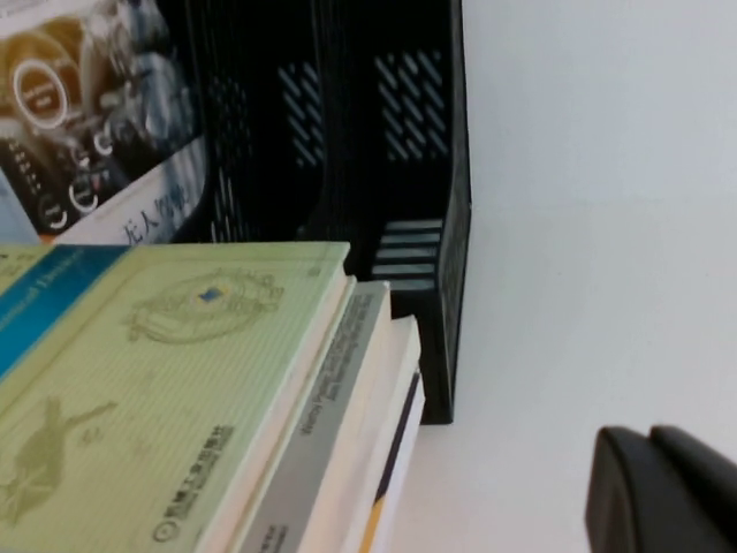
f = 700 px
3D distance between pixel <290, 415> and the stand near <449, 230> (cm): 19.4
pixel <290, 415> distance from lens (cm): 25.0
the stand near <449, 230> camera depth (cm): 40.9
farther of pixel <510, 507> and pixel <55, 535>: pixel <510, 507>
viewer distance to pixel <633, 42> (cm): 52.5
